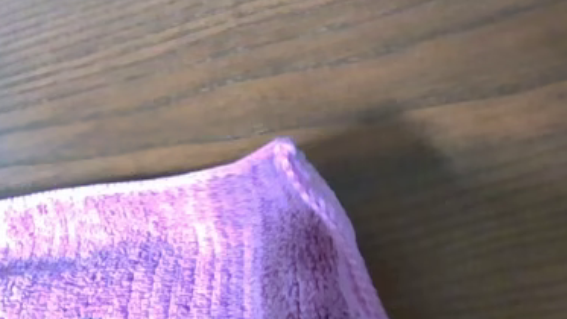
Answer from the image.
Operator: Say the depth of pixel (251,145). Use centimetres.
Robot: 18.7 cm
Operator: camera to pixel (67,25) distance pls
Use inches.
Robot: 9.9 in
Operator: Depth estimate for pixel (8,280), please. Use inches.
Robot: 7.7 in
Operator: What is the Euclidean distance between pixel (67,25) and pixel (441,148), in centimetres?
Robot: 19.0 cm
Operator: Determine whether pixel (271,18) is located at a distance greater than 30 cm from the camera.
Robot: no
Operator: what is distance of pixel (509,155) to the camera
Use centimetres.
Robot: 14.8 cm
